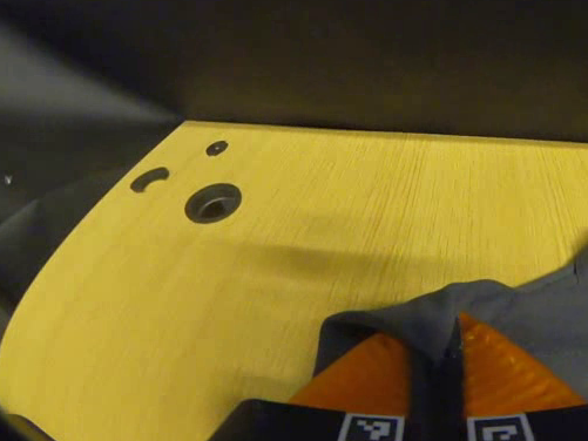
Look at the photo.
Say the depth of the point at (x=207, y=250). (Unit: centimeters) Leave out the unit. 28.0
Check which of the wooden table located at (x=393, y=212) and the black cloth wall located at (x=440, y=13) is farther from the camera. wooden table
Which lies at the greater depth: the point at (x=409, y=367) or the point at (x=401, y=252)? point at (x=401, y=252)
I want to know how far the wooden table located at (x=393, y=212) is from the black cloth wall located at (x=440, y=13). (Unit: centimeters) Leave out the unit. 16.5
